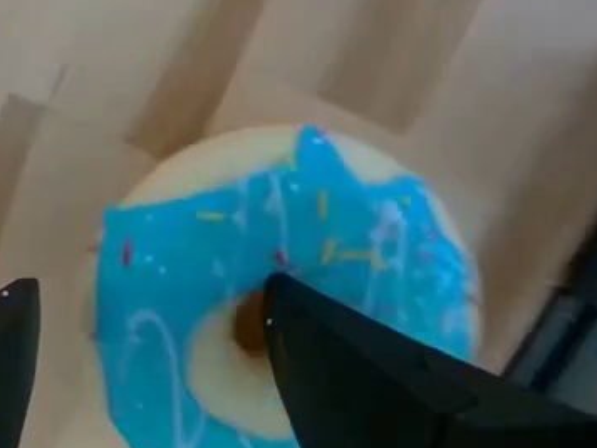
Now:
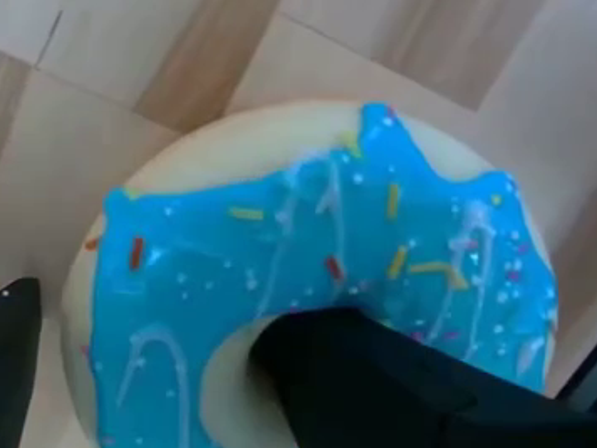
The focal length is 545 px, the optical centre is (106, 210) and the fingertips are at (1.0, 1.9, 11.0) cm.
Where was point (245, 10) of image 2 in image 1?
[211, 64]
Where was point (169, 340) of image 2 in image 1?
[157, 320]
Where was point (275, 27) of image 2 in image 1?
[239, 74]
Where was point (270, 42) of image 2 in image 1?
[235, 86]
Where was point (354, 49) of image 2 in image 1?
[300, 89]
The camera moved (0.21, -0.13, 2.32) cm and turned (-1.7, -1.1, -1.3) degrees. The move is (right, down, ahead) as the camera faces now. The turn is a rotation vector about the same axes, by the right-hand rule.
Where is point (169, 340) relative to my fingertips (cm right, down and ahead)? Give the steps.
In image 1: (157, 320)
Lens distortion: small
Without the rotation = (157, 320) rotated by (1.7, 1.1, 1.3) degrees = (165, 305)
Disparity in y = 305 - 340 = -35 px
Pixels from centre = 305 - 210 = 95 px
Depth = (focal length × move down - pixels from centre × move ahead) / disparity = (545 × (-0.13) - 95 × 2.32) / (-35) = (-70.85 - 220.4) / (-35) = -291.25 / (-35) = 8.3 cm
Right of the camera = (x - centre x) × depth / focal length = (169 - 106) × 8.3 / 545 = 1.0 cm
Down from the camera = (y - centre y) × depth / focal length = (340 - 210) × 8.3 / 545 = 2.0 cm
From the fingertips = (right, down, depth) - fingertips = (1.0, 2.0, 8.3) - (1.0, 1.9, 11.0) = (0.0, 0.1, -2.7) cm
Would the fingertips close on that exact spot? maybe
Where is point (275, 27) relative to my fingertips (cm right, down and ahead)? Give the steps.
In image 1: (239, 74)
Lens distortion: small
Without the rotation = (239, 74) rotated by (1.7, 1.1, 1.3) degrees = (255, 59)
Disparity in y = 59 - 27 = 32 px
Pixels from centre = 59 - 210 = -151 px
Depth = (focal length × move down - pixels from centre × move ahead) / disparity = (545 × (-0.13) - (-151) × 2.32) / 32 = (-70.85 - (-350.32)) / 32 = 279.47 / 32 = 8.7 cm
Right of the camera = (x - centre x) × depth / focal length = (275 - 106) × 8.7 / 545 = 2.7 cm
Down from the camera = (y - centre y) × depth / focal length = (27 - 210) × 8.7 / 545 = -2.9 cm
From the fingertips = (right, down, depth) - fingertips = (2.7, -2.9, 8.7) - (1.0, 1.9, 11.0) = (1.7, -4.8, -2.3) cm
Would the fingertips close on that exact spot? no
